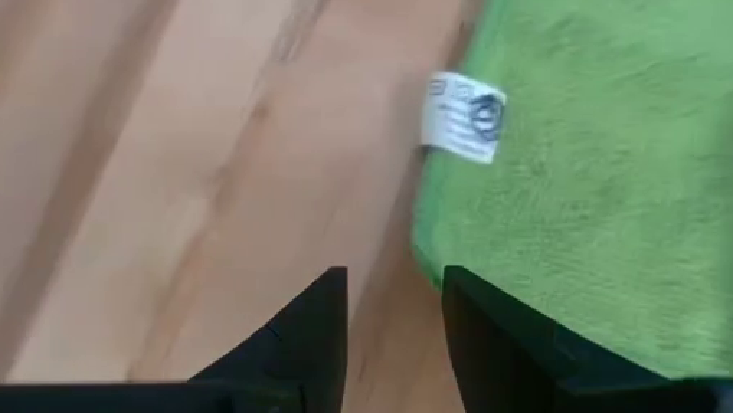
the white label at (465, 115) distance to camera ... 0.126 metres
camera-to-spot at pixel (455, 17) distance ... 0.132 metres
the spot at pixel (71, 212) depth (from camera) ... 0.133 metres
depth of the spot at pixel (360, 305) ... 0.121 metres
the spot at pixel (581, 190) z-depth ... 0.121 metres
the spot at pixel (717, 264) depth ... 0.114 metres
distance camera to the spot at pixel (383, 190) ... 0.125 metres
depth of the spot at pixel (634, 81) ... 0.124 metres
